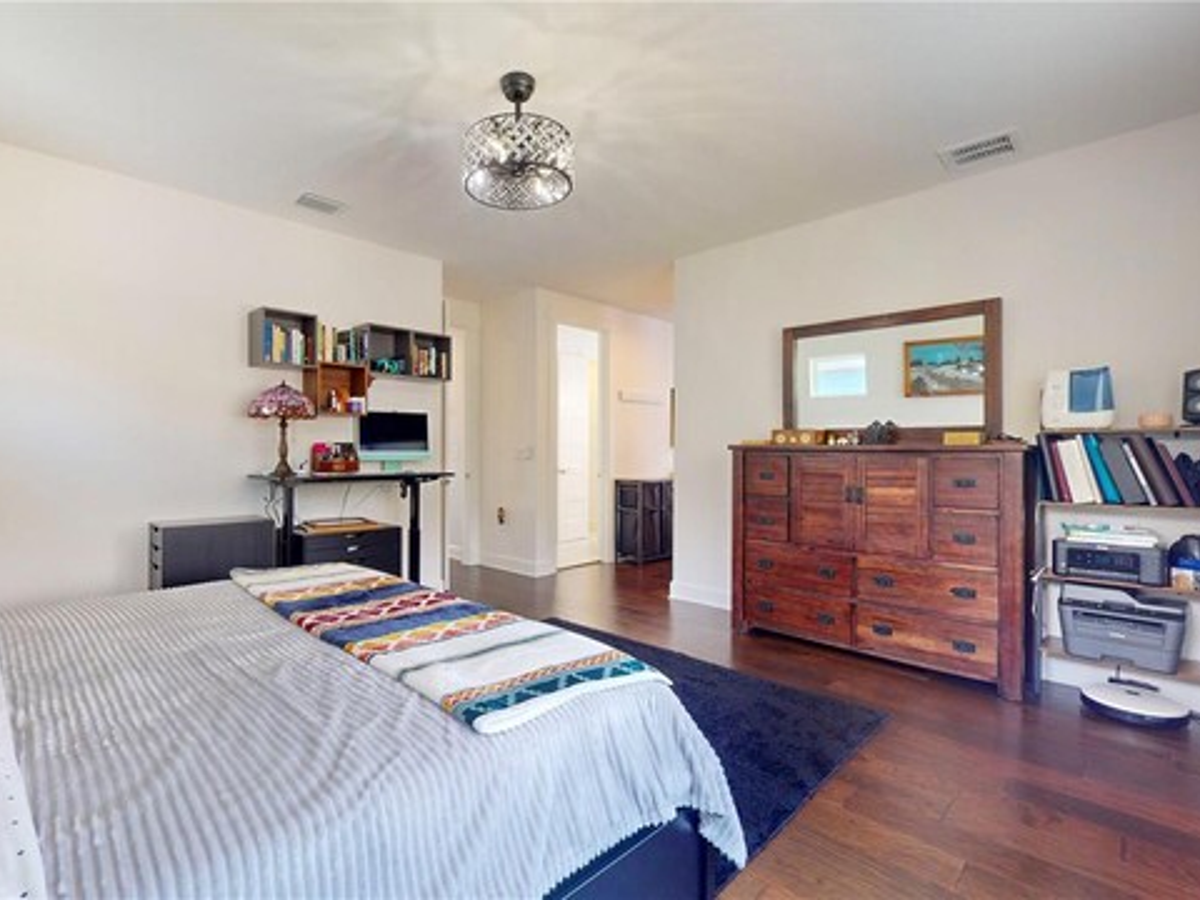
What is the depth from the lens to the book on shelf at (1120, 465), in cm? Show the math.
Edges: (1106, 435), (1137, 504)
Real size parallel to the image plane ≈ 31.8 cm
Size in pixels = √((1137 - 1106)² + (504 - 435)²) = 76 px
Focal length ≈ 630 px
Depth = focal length · real size / size in pixels = 630 · 31.8 / 76 = 263.6 cm
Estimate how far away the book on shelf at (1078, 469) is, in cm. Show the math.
Edges: (1068, 438), (1088, 503)
Real size parallel to the image plane ≈ 29.4 cm
Size in pixels = √((1088 - 1068)² + (503 - 438)²) = 68 px
Depth = focal length · real size / size in pixels = 630 · 29.4 / 68 = 272.4 cm
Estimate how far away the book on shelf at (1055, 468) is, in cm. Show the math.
Edges: (1046, 435), (1059, 502)
Real size parallel to the image plane ≈ 30.2 cm
Size in pixels = √((1059 - 1046)² + (502 - 435)²) = 68 px
Depth = focal length · real size / size in pixels = 630 · 30.2 / 68 = 279.8 cm
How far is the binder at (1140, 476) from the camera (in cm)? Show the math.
Edges: (1124, 438), (1156, 505)
Real size parallel to the image plane ≈ 30.7 cm
Size in pixels = √((1156 - 1124)² + (505 - 438)²) = 74 px
Depth = focal length · real size / size in pixels = 630 · 30.7 / 74 = 261.4 cm
